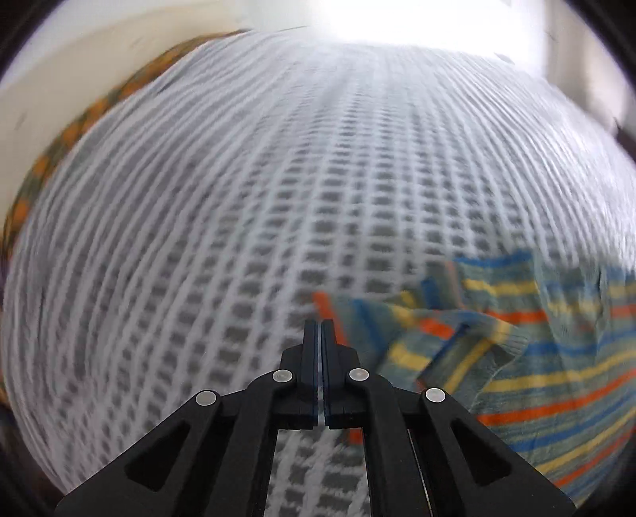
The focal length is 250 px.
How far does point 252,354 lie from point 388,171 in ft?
0.673

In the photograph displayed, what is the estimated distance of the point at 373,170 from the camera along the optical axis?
227 mm

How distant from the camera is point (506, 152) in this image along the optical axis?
221mm

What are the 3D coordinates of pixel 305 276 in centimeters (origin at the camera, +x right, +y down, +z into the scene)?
(-0.7, 0.7, 16.6)

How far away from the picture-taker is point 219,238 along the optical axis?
19.6 cm

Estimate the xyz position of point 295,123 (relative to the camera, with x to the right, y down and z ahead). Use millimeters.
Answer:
(-28, -204, 309)

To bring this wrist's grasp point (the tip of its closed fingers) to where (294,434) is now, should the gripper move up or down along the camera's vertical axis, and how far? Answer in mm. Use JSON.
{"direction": "down", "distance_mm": 59}

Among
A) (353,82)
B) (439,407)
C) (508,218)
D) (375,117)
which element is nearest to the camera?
(439,407)

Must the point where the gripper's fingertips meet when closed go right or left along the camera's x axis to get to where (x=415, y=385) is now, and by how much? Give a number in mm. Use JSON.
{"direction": "right", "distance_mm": 56}

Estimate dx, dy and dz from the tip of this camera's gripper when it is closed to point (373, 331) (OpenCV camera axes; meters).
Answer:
(0.034, 0.004, 0.007)

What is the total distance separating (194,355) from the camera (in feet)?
0.469

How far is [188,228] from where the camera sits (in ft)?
0.680

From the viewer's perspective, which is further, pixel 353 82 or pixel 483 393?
pixel 353 82

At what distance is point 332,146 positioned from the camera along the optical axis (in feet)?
0.848

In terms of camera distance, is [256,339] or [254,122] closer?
[256,339]

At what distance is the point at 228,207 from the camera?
21.6cm

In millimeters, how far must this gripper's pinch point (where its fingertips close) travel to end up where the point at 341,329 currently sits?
20

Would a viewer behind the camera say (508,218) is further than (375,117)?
No

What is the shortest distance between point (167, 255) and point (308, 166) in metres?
0.166

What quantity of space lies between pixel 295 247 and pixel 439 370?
0.423 ft

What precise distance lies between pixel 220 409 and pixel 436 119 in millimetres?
391

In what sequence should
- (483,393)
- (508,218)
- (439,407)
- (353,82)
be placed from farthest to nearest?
(353,82) > (508,218) > (483,393) > (439,407)

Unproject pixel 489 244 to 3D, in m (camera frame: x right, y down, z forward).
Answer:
(0.144, -0.017, 0.164)

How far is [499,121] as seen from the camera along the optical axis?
0.266 metres

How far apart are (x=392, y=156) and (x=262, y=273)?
0.188 metres

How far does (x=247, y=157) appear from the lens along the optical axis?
26.6cm

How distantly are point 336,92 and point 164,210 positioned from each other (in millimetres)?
356
